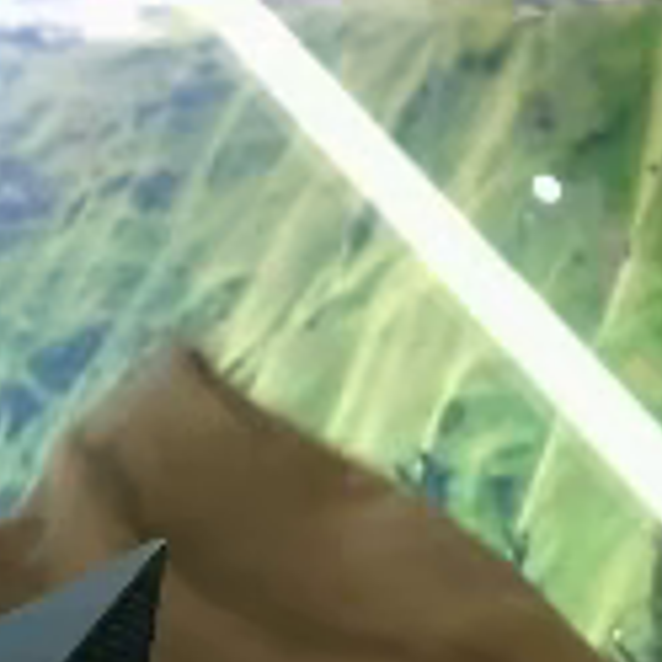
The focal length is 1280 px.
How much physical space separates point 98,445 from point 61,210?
10.7 centimetres

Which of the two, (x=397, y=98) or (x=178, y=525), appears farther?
(x=397, y=98)

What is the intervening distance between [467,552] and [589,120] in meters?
0.245

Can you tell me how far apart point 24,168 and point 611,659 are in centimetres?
28.0

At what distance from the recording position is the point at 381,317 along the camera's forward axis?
48.0 centimetres

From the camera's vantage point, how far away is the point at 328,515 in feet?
1.366

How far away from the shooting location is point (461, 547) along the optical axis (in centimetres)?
41.8

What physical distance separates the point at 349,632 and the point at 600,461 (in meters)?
0.121

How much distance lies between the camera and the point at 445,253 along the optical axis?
0.507 m

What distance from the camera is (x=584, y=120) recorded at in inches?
22.77

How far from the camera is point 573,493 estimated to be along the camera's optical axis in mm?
443

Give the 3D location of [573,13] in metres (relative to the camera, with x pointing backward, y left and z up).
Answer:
(-0.629, -0.119, 0.156)

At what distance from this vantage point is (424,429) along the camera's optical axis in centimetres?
44.9

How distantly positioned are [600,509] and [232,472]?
0.128 m

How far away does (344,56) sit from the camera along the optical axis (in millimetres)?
574

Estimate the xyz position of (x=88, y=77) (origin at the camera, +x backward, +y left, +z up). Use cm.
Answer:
(-53.3, 9.9, 10.4)

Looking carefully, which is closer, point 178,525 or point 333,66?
point 178,525

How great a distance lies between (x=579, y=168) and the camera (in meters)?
0.557

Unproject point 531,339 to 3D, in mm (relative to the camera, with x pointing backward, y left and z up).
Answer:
(-487, -76, -3)

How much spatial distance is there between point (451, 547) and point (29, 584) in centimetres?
13.4
